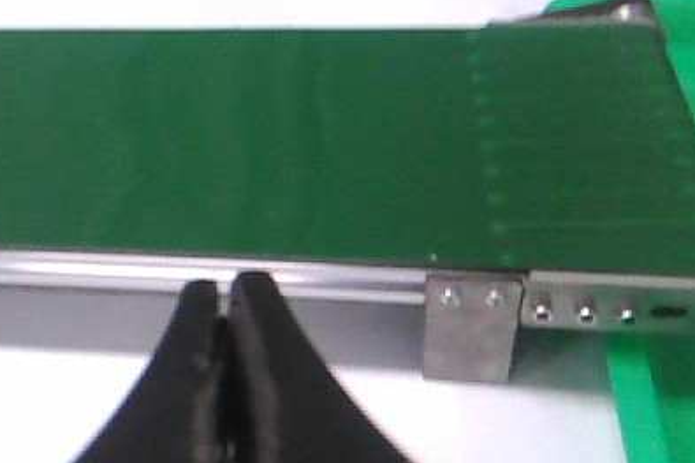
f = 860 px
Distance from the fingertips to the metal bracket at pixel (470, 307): 0.230 m.
